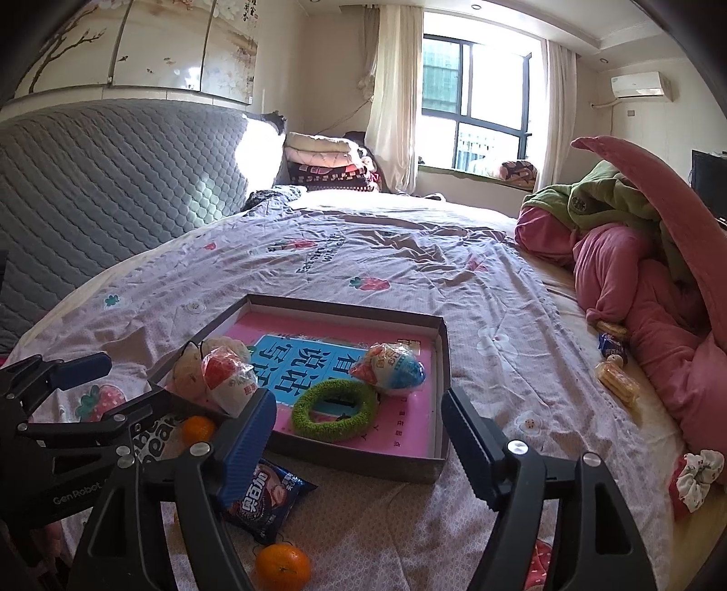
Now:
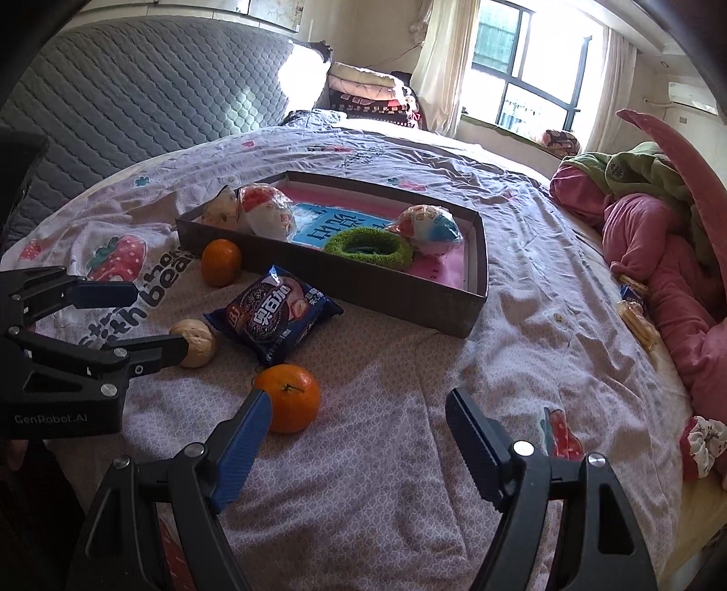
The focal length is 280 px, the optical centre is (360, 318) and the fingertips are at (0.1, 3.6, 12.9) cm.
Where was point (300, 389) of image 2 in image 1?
[293, 570]
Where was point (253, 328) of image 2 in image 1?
[243, 515]
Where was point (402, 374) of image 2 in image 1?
[376, 534]
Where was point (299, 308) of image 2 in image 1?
[278, 494]
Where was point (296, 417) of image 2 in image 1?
[295, 584]
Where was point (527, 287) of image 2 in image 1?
[498, 398]
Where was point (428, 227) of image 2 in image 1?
[389, 375]
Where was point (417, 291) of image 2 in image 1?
[383, 461]
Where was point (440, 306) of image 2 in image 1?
[407, 468]
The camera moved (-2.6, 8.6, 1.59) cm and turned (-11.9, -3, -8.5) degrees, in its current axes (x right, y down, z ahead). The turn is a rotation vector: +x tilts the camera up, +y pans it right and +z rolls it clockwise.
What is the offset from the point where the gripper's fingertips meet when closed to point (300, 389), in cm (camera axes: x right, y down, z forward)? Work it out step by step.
In image 1: (293, 570)
Lens distortion: too large to triangulate
Depth by eye ≈ 13.3 cm
Right of the camera ≈ -3.0 cm
Down from the camera ≈ 3.5 cm
Offset = (right, down, depth) − fingertips = (-3.0, 3.5, 13.3) − (0.1, 3.6, 12.9) = (-3.1, -0.1, 0.4) cm
Would closing now pinch that exact spot? maybe
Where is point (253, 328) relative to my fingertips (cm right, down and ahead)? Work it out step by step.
In image 1: (243, 515)
Lens distortion: too large to triangulate
Depth by eye ≈ 16.2 cm
Right of the camera ≈ -6.6 cm
Down from the camera ≈ 0.6 cm
Offset = (right, down, depth) − fingertips = (-6.6, 0.6, 16.2) − (0.1, 3.6, 12.9) = (-6.7, -3.0, 3.3) cm
Would closing now pinch that exact spot? no
